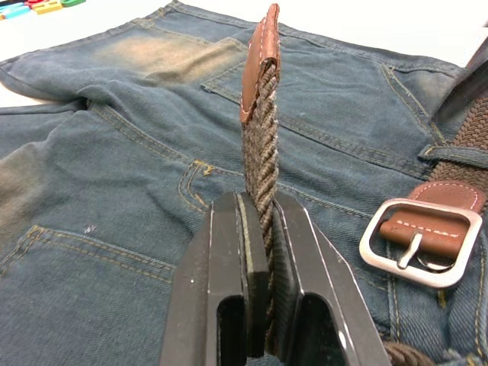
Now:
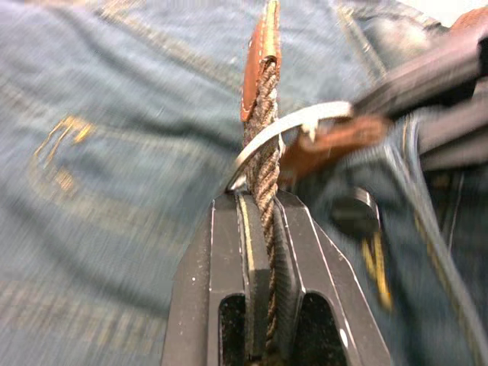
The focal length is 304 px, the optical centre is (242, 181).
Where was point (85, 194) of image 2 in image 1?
hidden
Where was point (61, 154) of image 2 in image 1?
[195, 182]
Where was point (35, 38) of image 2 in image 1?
[167, 108]
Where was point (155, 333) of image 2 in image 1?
hidden
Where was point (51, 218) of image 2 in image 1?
[196, 221]
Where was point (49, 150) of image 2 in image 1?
[188, 179]
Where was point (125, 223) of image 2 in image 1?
hidden
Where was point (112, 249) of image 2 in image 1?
hidden
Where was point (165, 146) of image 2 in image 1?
hidden
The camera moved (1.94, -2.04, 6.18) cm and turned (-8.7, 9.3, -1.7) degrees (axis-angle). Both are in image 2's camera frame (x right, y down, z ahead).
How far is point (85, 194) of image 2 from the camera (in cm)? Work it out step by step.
In image 1: hidden, so can't triangulate
Depth ≈ 13.1 cm
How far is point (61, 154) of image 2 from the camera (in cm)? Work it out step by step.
In image 1: (195, 182)
Lens distortion: small
Corrected for the turn = (195, 182) rotated by (8.7, -9.3, 1.7) degrees = (142, 132)
Shift in x = 142 - 61 = 81 px
Pixels from centre = 142 - 242 = -100 px
Depth = (focal length * move right - pixels from centre * move ahead) / shift = (304 * 1.94 - (-100) * 6.18) / 81 = (589.76 - (-618)) / 81 = 1207.76 / 81 = 14.9 cm
